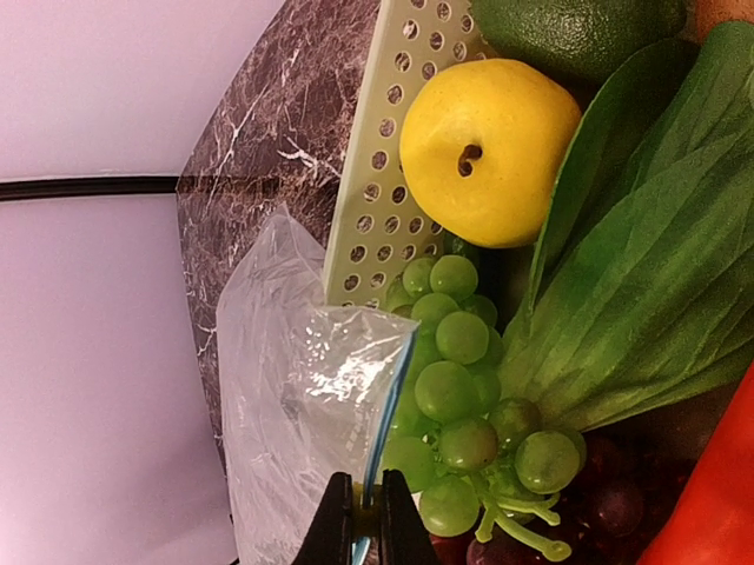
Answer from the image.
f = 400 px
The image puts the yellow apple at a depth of 130mm.
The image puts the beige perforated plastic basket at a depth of 187mm.
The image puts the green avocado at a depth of 109mm.
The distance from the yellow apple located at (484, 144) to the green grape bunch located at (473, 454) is 101mm.
